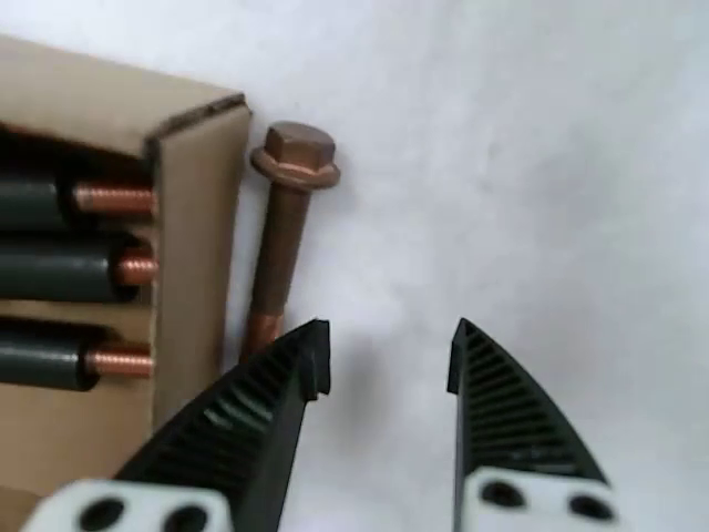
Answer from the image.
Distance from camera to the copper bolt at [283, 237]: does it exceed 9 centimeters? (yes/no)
yes
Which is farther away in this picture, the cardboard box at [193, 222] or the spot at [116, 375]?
the spot at [116, 375]
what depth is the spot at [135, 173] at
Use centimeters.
roughly 13.7 centimeters
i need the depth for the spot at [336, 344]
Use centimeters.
roughly 15.4 centimeters
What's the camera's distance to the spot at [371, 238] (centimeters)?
roughly 14.1 centimeters
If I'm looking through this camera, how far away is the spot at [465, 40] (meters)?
roughly 0.120 meters
